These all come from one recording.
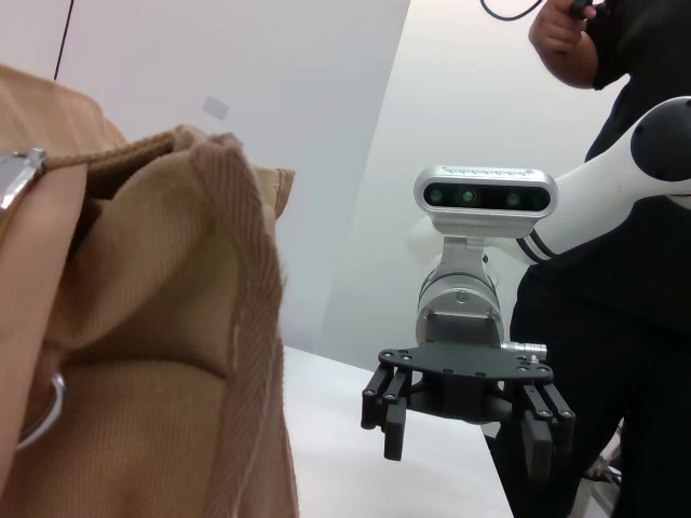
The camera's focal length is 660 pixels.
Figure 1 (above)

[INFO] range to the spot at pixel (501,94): 1.895m
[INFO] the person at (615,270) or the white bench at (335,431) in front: the white bench
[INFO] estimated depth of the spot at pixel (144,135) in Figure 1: 0.835m
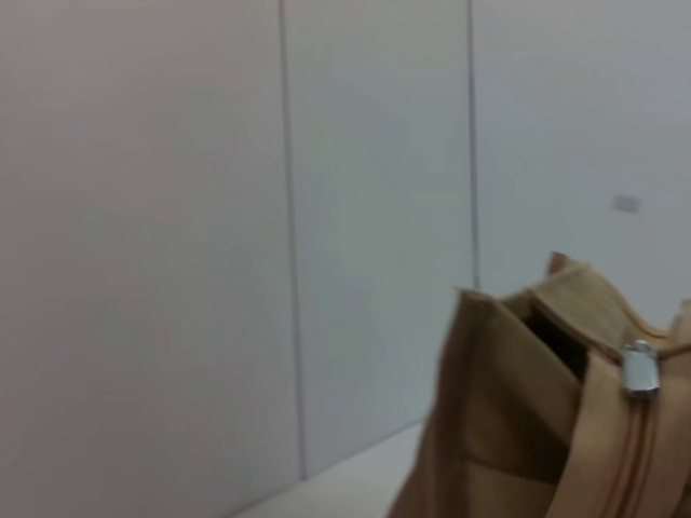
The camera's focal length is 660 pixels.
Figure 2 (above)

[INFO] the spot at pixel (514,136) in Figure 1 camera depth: 1.921m
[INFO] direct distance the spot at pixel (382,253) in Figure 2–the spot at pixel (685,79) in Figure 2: 0.430m
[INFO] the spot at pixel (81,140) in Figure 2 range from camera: 0.425m
